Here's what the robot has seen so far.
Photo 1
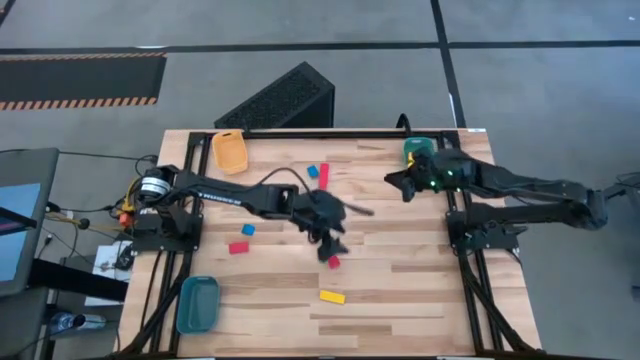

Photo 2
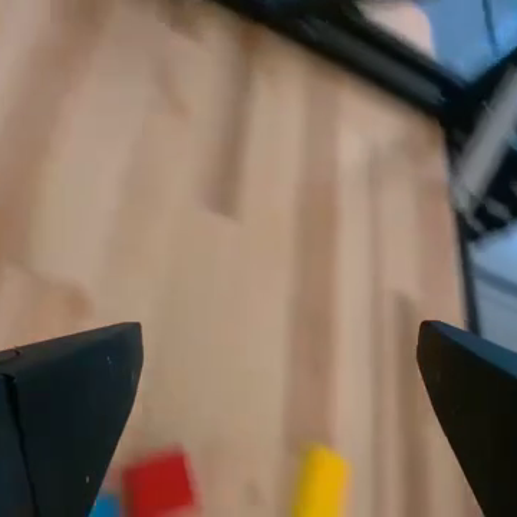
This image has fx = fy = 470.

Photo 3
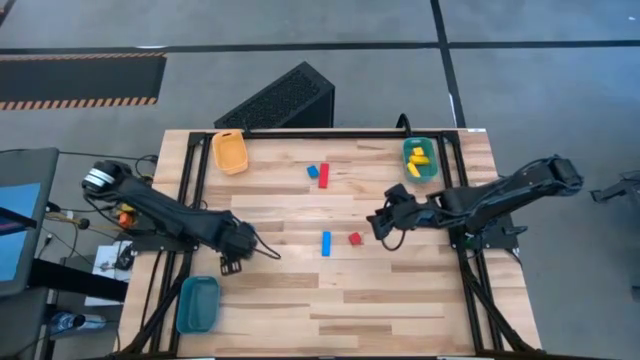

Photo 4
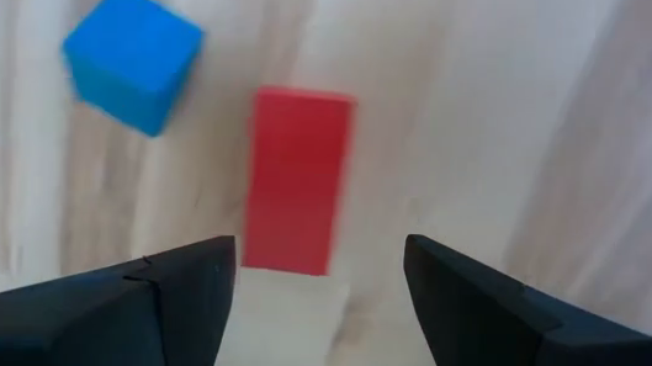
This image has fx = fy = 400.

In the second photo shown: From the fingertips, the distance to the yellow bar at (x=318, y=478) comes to 20.7 centimetres.
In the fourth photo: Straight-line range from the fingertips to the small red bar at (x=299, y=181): 2.7 centimetres.
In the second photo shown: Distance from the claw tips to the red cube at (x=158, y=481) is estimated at 15.3 centimetres.
